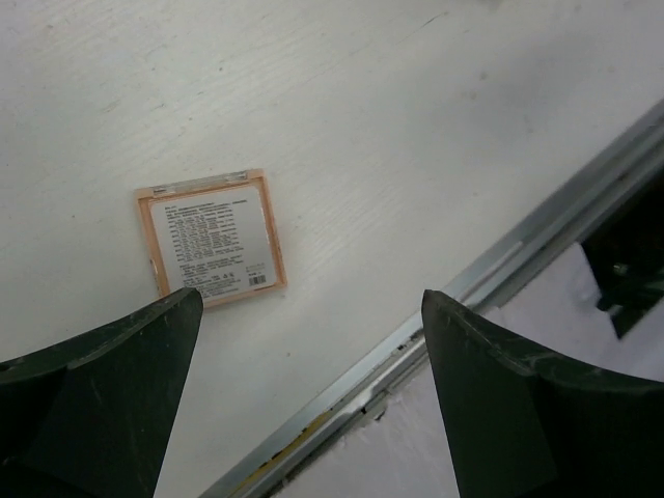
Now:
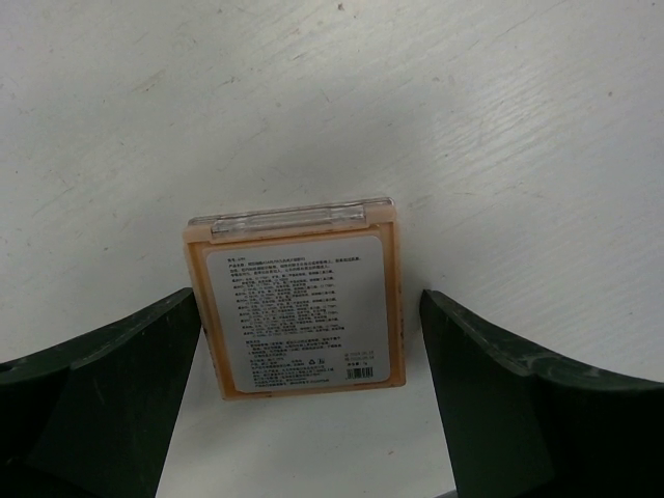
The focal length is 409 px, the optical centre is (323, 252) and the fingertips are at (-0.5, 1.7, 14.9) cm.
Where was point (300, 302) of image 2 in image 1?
[214, 232]
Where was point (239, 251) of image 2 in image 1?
[172, 202]
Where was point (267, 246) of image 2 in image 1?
[189, 197]
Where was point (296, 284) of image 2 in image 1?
[210, 221]
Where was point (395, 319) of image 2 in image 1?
[274, 238]
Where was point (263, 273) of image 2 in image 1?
[188, 215]
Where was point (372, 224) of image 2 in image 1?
[251, 179]
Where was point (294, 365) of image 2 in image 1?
[213, 280]
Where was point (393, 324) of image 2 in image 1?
[273, 242]
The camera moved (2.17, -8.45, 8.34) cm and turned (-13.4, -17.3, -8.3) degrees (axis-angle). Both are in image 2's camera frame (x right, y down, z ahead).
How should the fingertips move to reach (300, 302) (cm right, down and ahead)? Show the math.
Same point in image 1: (214, 232)
Lens distortion: small
Without the rotation = (214, 232) rotated by (13.4, 17.3, 8.3) degrees = (349, 128)
Parallax in y = 128 − 302 = -174 px
Pixels from centre = 128 − 252 = -124 px
Depth = (focal length × move down − pixels from centre × move ahead) / parallax = (409 × (-8.45) − (-124) × 8.34) / (-174) = (-3456.05 − (-1034.16)) / (-174) = -2421.89 / (-174) = 13.9 cm
Right of the camera = (x − centre x) × depth / focal length = (300 − 323) × 13.9 / 409 = -0.8 cm
Down from the camera = (y − centre y) × depth / focal length = (302 − 252) × 13.9 / 409 = 1.7 cm
Offset = (right, down, depth) − fingertips = (-0.8, 1.7, 13.9) − (-0.5, 1.7, 14.9) = (-0.3, 0.0, -1.0) cm
Between the fingers? yes
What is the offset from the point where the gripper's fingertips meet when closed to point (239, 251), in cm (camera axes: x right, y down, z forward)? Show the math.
Same point in image 1: (172, 202)
Lens distortion: small
Without the rotation = (172, 202) rotated by (13.4, 17.3, 8.3) degrees = (313, 93)
Parallax in y = 93 − 251 = -158 px
Pixels from centre = 93 − 252 = -159 px
Depth = (focal length × move down − pixels from centre × move ahead) / parallax = (409 × (-8.45) − (-159) × 8.34) / (-158) = (-3456.05 − (-1326.06)) / (-158) = -2129.99 / (-158) = 13.5 cm
Right of the camera = (x − centre x) × depth / focal length = (239 − 323) × 13.5 / 409 = -2.8 cm
Down from the camera = (y − centre y) × depth / focal length = (251 − 252) × 13.5 / 409 = 0.0 cm
Offset = (right, down, depth) − fingertips = (-2.8, 0.0, 13.5) − (-0.5, 1.7, 14.9) = (-2.3, -1.7, -1.4) cm
Between the fingers? no
